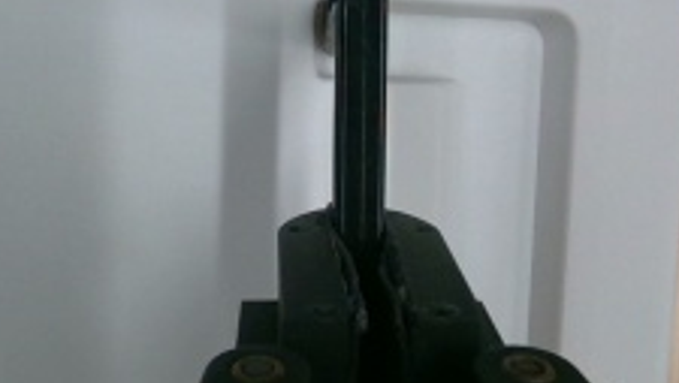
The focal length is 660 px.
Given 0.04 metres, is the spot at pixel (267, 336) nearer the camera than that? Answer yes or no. no
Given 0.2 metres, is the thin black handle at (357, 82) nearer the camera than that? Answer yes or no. yes
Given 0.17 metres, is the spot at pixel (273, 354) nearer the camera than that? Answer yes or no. yes
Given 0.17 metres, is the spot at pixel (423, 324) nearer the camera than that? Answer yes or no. yes
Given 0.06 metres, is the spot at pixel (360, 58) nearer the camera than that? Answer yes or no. no
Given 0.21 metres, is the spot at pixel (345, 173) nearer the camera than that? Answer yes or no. yes
